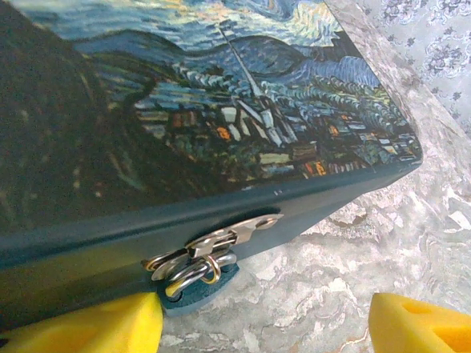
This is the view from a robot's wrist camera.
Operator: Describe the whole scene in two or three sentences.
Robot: A dark blue-green box decorated with a swirling painting of a village, a steeple and hills rests on a grey and white marbled surface. A silver metal clasp with a small ring is on its front edge. Two yellow gripper fingers show at the bottom of the view, and a floral-patterned surface is visible in the top right corner.
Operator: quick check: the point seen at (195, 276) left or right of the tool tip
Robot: Left.
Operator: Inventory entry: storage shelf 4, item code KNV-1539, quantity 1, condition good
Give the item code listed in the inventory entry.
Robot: KNV-1539
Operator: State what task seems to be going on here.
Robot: Possibly handling the latch on a box
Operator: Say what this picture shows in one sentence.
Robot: A close view of a dark box with a painted village landscape on its lid and a metal clasp on its front, with yellow gripper fingers near it.
